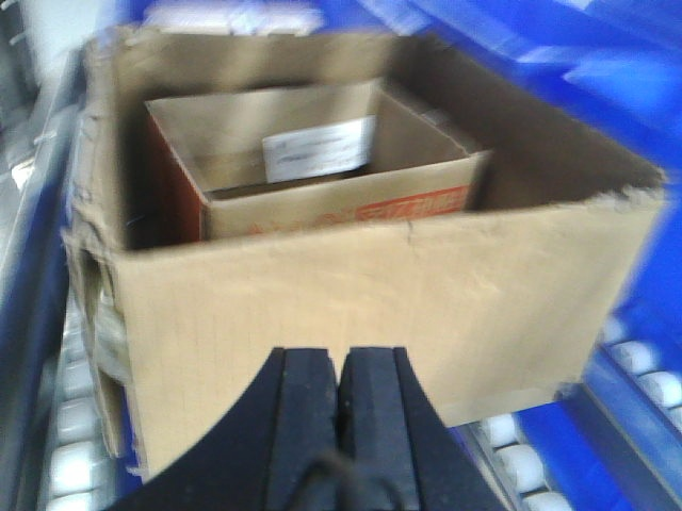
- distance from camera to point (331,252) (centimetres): 23.6
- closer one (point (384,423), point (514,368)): point (384,423)
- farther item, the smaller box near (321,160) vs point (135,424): smaller box near (321,160)
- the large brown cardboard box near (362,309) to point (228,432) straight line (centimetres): 18.4
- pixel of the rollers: (512,437)
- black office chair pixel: can't see any black office chair
